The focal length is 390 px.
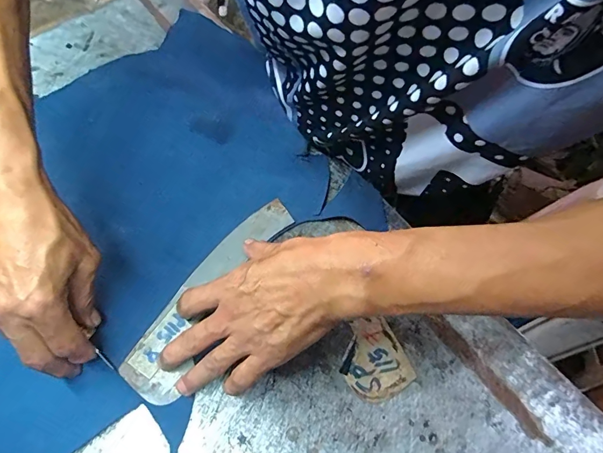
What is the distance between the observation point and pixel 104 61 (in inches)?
17.91

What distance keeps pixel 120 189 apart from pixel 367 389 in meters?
0.303

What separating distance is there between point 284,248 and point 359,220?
0.474 ft

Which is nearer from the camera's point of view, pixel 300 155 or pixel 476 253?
pixel 476 253

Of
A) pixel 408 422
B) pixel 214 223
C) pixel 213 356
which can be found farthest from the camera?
pixel 214 223

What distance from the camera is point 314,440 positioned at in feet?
1.027

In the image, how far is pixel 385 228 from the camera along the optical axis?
1.344ft

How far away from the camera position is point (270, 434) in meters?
0.310

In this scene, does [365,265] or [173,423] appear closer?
[365,265]

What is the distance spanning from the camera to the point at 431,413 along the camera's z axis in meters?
0.334

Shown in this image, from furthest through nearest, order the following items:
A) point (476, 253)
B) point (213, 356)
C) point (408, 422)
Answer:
point (408, 422) > point (213, 356) > point (476, 253)

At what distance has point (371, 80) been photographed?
30.5 centimetres

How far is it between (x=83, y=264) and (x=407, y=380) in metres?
0.275

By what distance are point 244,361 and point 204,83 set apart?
0.321 meters

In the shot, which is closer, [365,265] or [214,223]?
[365,265]

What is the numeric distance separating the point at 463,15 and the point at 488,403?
0.963ft

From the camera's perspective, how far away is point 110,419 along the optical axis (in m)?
0.295

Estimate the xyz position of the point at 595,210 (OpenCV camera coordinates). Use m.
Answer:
(0.159, -0.009, 0.236)

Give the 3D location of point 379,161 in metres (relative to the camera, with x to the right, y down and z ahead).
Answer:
(0.070, -0.060, 0.375)

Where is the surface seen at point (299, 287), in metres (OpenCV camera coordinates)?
(-0.002, 0.041, 0.265)

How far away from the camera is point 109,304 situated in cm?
33.4

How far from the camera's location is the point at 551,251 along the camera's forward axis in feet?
0.749

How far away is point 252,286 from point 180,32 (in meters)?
0.355
